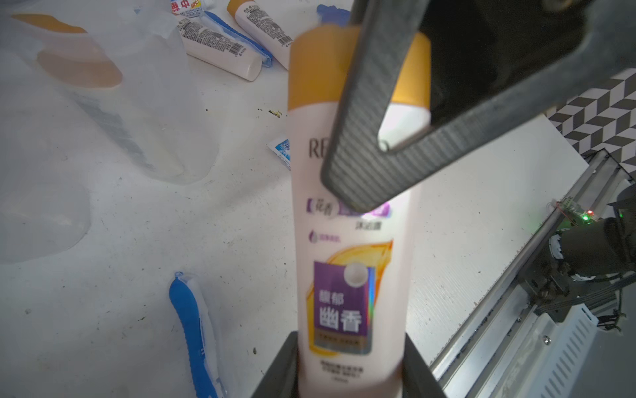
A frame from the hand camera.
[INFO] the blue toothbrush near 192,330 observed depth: 7.1 inches
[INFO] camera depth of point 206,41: 10.8 inches
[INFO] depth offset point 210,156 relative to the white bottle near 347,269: 6.4 inches
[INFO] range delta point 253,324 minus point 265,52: -4.4 inches
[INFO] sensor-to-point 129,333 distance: 7.0 inches
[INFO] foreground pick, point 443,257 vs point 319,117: Point 319,117
